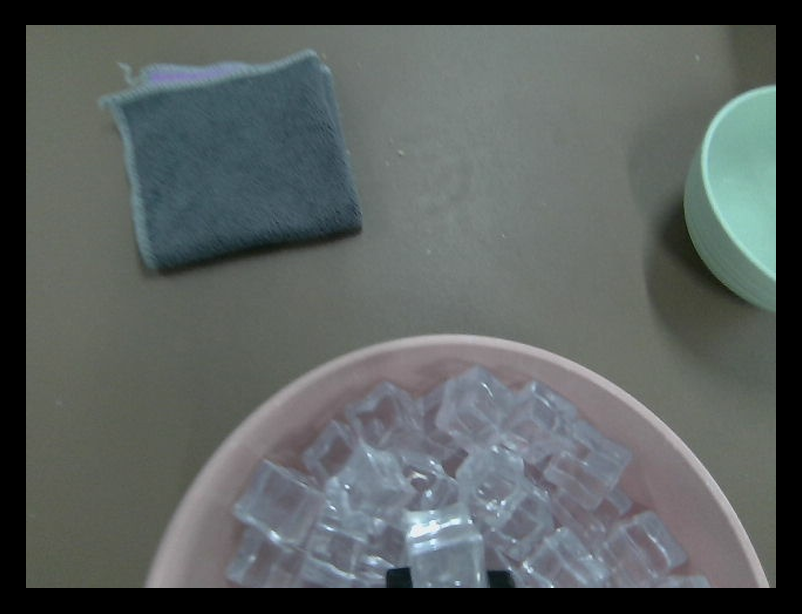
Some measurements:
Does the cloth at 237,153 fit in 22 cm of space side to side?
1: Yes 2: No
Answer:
1
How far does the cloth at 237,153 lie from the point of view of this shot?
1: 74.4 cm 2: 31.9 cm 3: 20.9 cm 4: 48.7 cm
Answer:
2
